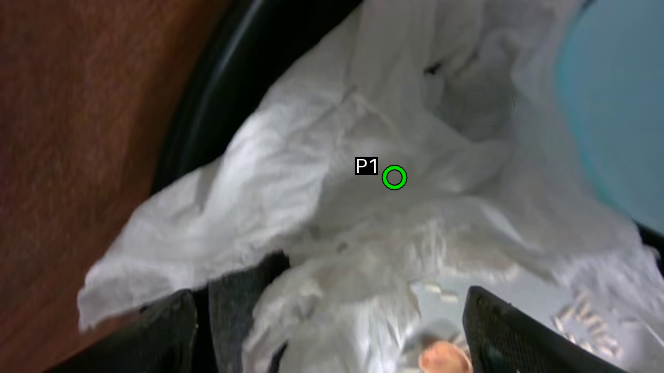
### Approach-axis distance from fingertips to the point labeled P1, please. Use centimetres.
2.7 centimetres

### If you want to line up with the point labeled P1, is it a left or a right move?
Right

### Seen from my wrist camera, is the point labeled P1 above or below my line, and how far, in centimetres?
Up 2.8 centimetres

